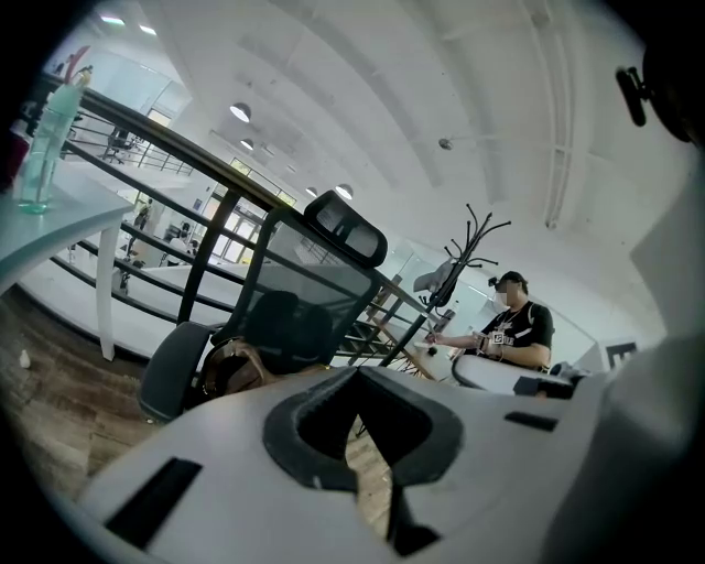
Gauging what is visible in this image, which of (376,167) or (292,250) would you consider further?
(376,167)

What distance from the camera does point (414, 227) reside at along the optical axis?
12.979 feet

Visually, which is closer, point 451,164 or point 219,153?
point 451,164

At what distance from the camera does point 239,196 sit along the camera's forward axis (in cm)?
52.5

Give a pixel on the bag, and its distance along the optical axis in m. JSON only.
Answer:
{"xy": [228, 370], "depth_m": 0.356}

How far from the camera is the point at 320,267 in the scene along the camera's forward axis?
58.7 cm

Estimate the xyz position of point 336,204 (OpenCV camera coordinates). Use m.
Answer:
(-0.062, -0.280, 0.565)

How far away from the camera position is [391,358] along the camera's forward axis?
3.013ft

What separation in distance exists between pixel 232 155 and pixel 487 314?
847.2 cm

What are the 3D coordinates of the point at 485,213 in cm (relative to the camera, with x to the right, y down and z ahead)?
(265.4, -138.7, 269.5)

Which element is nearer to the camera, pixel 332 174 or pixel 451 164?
pixel 451 164

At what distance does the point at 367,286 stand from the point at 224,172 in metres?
0.722

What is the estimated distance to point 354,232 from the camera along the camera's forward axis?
63.3 cm

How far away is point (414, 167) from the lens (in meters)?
3.106

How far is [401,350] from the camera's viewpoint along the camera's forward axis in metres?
0.920

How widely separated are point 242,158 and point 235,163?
13.04 inches

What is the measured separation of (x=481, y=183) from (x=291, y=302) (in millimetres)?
3508

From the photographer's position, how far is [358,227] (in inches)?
25.19

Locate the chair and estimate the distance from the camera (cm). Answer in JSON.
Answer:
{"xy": [296, 296], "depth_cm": 55.6}
